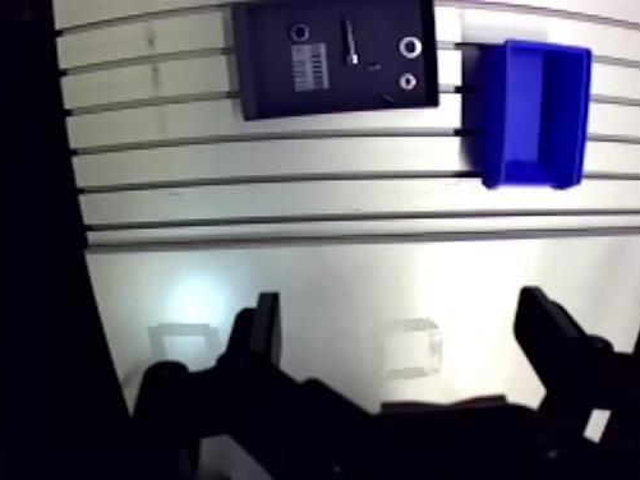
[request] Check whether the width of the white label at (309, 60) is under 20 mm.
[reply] no
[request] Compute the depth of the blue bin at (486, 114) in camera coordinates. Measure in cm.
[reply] 51.3 cm
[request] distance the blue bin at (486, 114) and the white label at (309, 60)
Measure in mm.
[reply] 204 mm
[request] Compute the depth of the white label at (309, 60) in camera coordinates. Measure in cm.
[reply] 50.0 cm
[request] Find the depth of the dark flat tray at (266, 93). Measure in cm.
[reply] 51.4 cm
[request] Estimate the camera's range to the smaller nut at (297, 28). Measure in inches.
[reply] 18.9 in
